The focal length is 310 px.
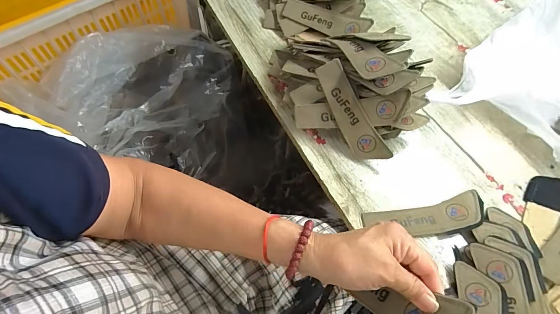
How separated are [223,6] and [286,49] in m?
0.169

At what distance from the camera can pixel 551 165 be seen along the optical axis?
482mm

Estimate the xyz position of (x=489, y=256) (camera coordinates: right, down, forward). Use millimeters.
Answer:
(252, 121, 385)

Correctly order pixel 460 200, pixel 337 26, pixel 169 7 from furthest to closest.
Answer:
pixel 169 7
pixel 337 26
pixel 460 200

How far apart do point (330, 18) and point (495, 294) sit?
0.480 meters

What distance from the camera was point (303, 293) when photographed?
405mm

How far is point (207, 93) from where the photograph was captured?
2.859 ft

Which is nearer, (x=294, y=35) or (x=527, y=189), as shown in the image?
(x=527, y=189)

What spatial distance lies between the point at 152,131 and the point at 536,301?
0.779 metres

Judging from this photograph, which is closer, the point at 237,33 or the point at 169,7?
the point at 237,33

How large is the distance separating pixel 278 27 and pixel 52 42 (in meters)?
0.710

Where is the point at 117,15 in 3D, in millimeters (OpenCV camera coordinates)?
(-511, -444, 959)

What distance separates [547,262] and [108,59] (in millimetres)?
1008

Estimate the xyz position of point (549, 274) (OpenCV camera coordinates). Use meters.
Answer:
(0.327, 0.144, 0.392)

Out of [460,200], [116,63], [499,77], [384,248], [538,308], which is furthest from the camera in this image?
[116,63]

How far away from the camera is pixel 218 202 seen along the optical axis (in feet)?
0.982

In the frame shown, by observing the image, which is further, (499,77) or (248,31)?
(248,31)

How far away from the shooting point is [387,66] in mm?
410

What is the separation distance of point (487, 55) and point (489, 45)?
0.105 feet

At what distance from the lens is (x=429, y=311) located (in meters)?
0.264

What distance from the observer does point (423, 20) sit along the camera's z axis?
63.0cm

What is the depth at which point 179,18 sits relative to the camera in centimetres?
114.7

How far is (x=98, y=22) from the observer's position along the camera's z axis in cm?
91.4
